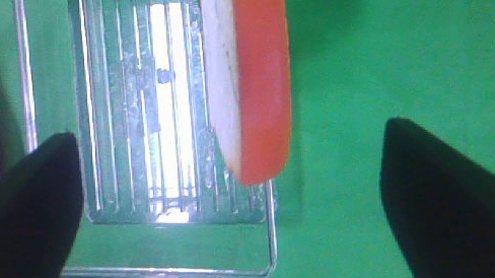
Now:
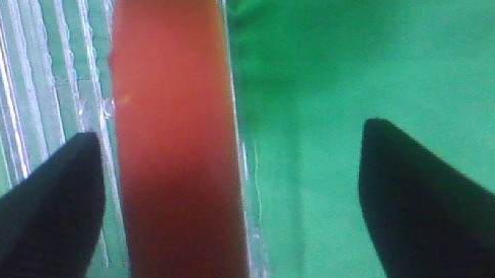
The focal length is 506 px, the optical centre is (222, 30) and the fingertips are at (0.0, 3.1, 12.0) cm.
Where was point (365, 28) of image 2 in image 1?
[342, 12]
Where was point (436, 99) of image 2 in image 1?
[391, 61]
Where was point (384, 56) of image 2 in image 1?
[355, 30]
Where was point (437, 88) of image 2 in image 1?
[391, 53]
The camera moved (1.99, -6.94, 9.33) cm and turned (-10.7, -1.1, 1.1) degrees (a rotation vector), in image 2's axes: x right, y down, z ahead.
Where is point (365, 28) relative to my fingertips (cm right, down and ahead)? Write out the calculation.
Same point in image 1: (342, 12)
Lens distortion: small
With the camera's turn undone = (342, 12) rotated by (10.7, 1.1, -1.1) degrees = (354, -87)
Parallax in y = -87 − 28 = -115 px
Pixels from centre = -87 − 30 = -117 px
Depth = (focal length × move down − pixels from centre × move ahead) ÷ parallax = (506 × (-6.94) − (-117) × 9.33) ÷ (-115) = (-3511.64 − (-1091.61)) ÷ (-115) = -2420.03 ÷ (-115) = 21.0 cm
Right of the camera = (x − centre x) × depth ÷ focal length = (365 − 222) × 21.0 ÷ 506 = 5.9 cm
Down from the camera = (y − centre y) × depth ÷ focal length = (28 − 30) × 21.0 ÷ 506 = -0.1 cm
From the fingertips = (right, down, depth) − fingertips = (5.9, -0.1, 21.0) − (0.0, 3.1, 12.0) = (5.9, -3.2, 9.0) cm
Between the fingers? no
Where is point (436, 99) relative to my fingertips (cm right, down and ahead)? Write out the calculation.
Same point in image 1: (391, 61)
Lens distortion: small
With the camera's turn undone = (391, 61) rotated by (10.7, 1.1, -1.1) degrees = (403, -37)
Parallax in y = -37 − 99 = -136 px
Pixels from centre = -37 − 30 = -67 px
Depth = (focal length × move down − pixels from centre × move ahead) ÷ parallax = (506 × (-6.94) − (-67) × 9.33) ÷ (-136) = (-3511.64 − (-625.11)) ÷ (-136) = -2886.53 ÷ (-136) = 21.2 cm
Right of the camera = (x − centre x) × depth ÷ focal length = (436 − 222) × 21.2 ÷ 506 = 9.0 cm
Down from the camera = (y − centre y) × depth ÷ focal length = (99 − 30) × 21.2 ÷ 506 = 2.9 cm
From the fingertips = (right, down, depth) − fingertips = (9.0, 2.9, 21.2) − (0.0, 3.1, 12.0) = (9.0, -0.2, 9.2) cm
Between the fingers? no
